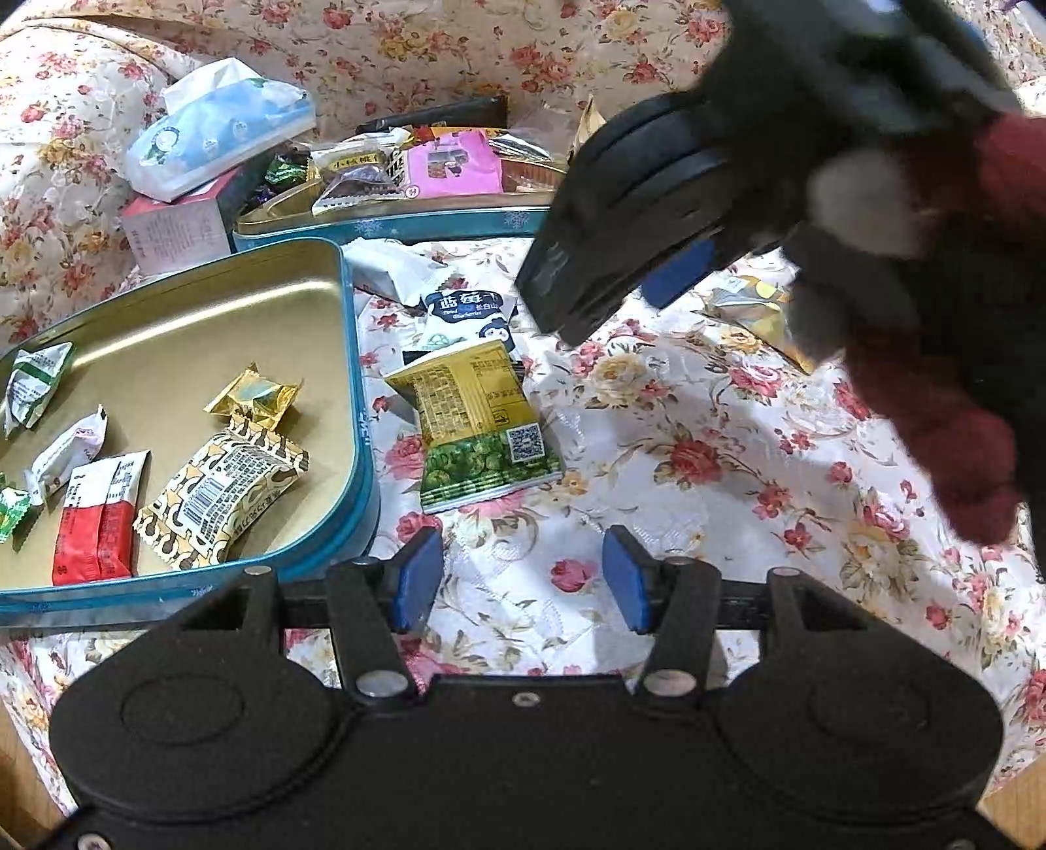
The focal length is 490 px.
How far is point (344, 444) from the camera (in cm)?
19.0
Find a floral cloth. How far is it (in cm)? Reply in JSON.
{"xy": [687, 523], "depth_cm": 16.9}
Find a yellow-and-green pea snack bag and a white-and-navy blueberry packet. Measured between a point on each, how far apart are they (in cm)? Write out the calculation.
Yellow-and-green pea snack bag: at (480, 429), depth ~ 17.6 cm
White-and-navy blueberry packet: at (464, 314), depth ~ 21.5 cm
Gap across the image ~ 5.3 cm
Depth gap = 21.5 - 17.6 = 3.9 cm
Total distance = sqrt(gap across the image**2 + depth gap**2) = sqrt(5.3**2 + 3.9**2) = 6.6 cm
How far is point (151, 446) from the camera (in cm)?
18.5
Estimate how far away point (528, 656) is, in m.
0.136
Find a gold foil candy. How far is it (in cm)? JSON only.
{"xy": [255, 395], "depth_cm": 18.5}
